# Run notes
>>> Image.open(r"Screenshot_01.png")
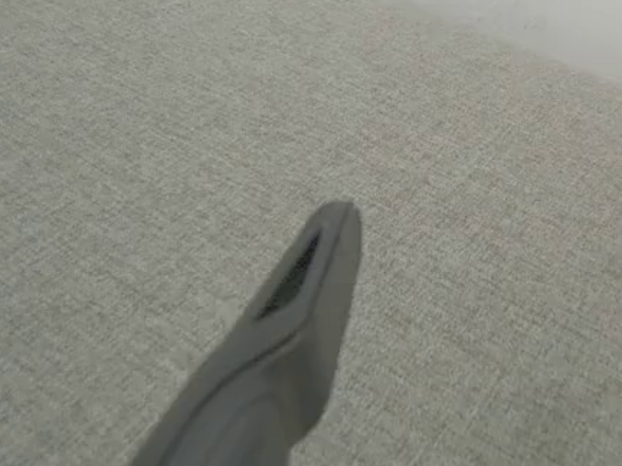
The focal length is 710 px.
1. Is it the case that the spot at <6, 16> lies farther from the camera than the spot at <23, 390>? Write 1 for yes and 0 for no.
1
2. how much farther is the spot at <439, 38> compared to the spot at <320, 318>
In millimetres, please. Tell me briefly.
195 millimeters.
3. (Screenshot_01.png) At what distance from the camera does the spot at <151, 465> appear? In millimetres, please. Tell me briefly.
About 75 millimeters.
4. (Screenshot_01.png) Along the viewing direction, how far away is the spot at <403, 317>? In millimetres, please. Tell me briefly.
174 millimeters or so.
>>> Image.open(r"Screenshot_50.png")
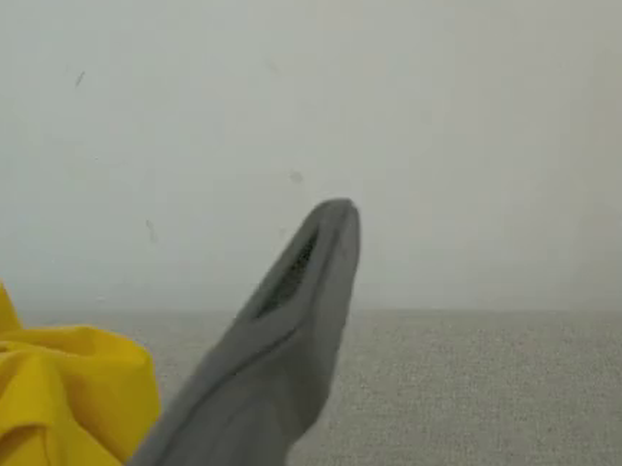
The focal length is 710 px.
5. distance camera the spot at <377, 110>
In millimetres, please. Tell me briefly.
The spot at <377, 110> sits about 517 millimeters away.
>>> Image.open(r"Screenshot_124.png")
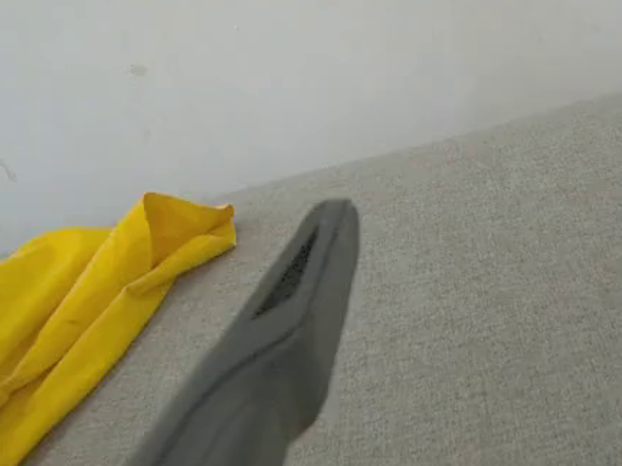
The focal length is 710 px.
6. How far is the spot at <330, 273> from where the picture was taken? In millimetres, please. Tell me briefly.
About 97 millimeters.
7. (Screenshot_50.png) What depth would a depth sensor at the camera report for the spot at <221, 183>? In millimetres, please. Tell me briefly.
Estimated at 581 millimeters.
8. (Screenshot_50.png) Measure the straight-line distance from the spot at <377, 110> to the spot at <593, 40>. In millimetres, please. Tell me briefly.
I get 163 millimeters.
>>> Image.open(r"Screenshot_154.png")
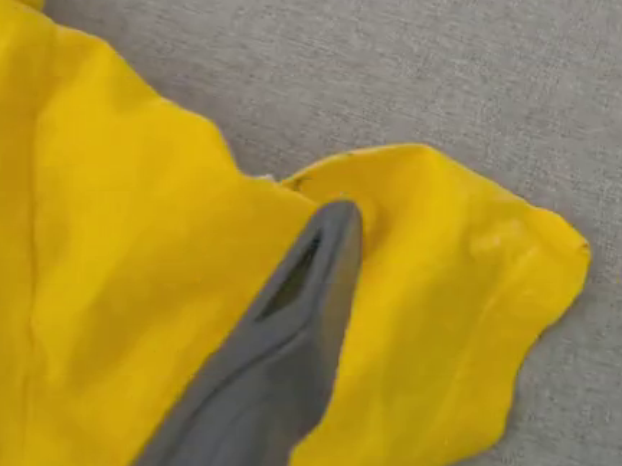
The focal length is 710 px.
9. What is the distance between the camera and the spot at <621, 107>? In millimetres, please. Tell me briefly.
About 208 millimeters from the camera.
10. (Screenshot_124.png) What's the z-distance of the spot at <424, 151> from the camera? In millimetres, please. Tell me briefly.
About 393 millimeters from the camera.
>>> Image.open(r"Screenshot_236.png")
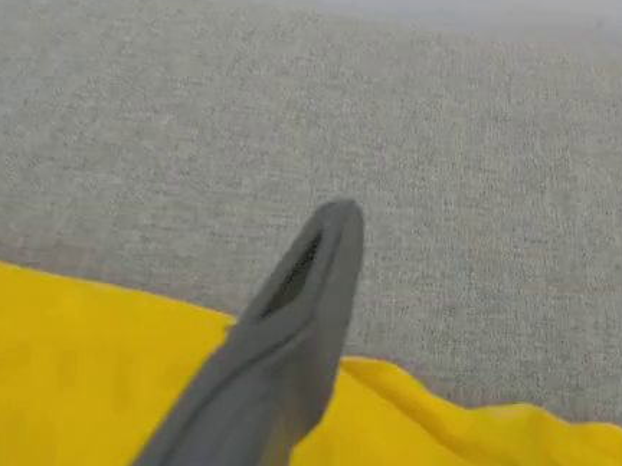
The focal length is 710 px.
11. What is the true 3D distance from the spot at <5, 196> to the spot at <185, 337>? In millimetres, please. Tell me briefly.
About 88 millimeters apart.
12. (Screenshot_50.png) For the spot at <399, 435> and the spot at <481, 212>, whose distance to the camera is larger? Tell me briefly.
The spot at <481, 212> sits farther back.
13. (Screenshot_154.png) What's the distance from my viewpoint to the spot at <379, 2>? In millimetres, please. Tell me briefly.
237 millimeters from the camera.
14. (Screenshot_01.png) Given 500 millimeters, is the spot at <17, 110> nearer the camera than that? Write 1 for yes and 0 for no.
1
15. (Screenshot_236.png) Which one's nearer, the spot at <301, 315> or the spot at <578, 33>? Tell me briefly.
That's the spot at <301, 315>.
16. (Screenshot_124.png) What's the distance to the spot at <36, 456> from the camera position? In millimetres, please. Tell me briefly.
Depth: 286 millimeters.
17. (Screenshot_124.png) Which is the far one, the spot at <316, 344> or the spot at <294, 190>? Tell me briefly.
the spot at <294, 190>
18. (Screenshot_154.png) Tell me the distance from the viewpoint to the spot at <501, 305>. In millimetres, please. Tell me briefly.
About 187 millimeters.
